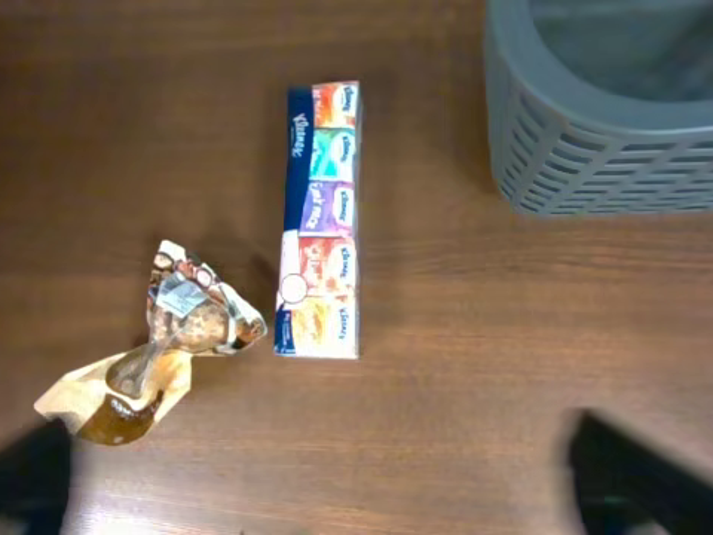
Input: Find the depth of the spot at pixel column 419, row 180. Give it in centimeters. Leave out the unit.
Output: 51.0
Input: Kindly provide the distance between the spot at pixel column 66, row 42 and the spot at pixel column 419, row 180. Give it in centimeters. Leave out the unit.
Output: 48.9
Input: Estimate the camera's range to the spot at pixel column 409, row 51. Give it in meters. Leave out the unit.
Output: 0.543
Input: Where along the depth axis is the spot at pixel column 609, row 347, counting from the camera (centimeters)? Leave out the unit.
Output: 45.5
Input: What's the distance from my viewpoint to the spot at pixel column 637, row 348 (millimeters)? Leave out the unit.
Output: 452
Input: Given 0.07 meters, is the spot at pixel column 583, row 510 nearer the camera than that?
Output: no
